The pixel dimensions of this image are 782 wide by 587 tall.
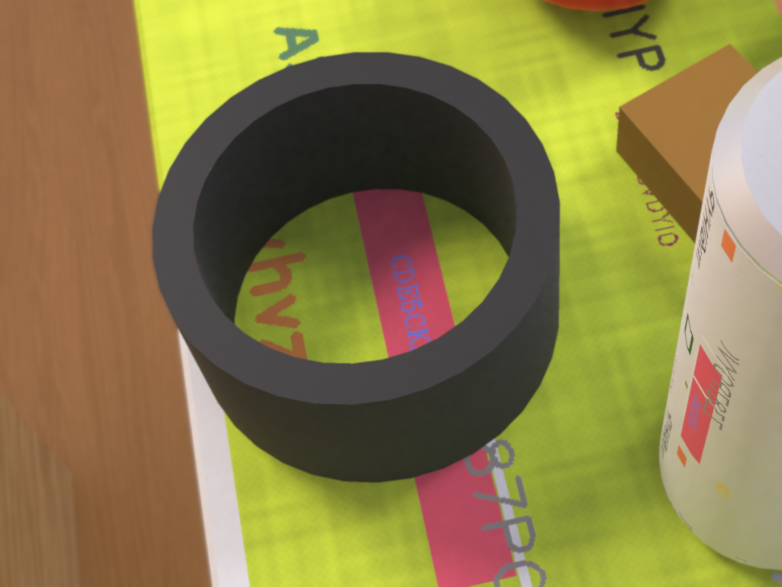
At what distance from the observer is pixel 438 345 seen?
300 mm

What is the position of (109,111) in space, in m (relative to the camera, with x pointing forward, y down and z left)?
(1.414, -0.188, 0.291)

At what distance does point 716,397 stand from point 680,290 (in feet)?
0.33

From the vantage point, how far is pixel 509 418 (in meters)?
0.34

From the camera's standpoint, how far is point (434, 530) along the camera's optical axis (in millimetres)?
330

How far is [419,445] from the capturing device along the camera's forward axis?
1.052 feet

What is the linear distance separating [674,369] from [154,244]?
123 millimetres

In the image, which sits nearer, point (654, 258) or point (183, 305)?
point (183, 305)

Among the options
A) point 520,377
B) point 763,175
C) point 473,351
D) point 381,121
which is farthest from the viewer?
point 381,121

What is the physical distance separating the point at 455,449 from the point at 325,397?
47 mm

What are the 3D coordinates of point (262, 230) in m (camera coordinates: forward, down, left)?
(0.368, -0.017, 0.035)

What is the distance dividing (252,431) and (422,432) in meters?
0.05

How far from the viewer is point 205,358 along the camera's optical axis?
0.31 meters

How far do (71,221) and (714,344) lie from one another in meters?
1.18

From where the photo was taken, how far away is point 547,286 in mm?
309

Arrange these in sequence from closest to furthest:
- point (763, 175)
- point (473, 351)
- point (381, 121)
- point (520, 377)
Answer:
1. point (763, 175)
2. point (473, 351)
3. point (520, 377)
4. point (381, 121)

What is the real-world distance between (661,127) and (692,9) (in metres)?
0.06

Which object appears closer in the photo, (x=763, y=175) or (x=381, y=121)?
(x=763, y=175)

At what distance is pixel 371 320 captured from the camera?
35.9 centimetres

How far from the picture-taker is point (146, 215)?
1.35 m

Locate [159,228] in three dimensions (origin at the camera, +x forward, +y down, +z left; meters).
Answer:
(0.322, -0.015, 0.055)

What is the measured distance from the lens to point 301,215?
37.7 centimetres
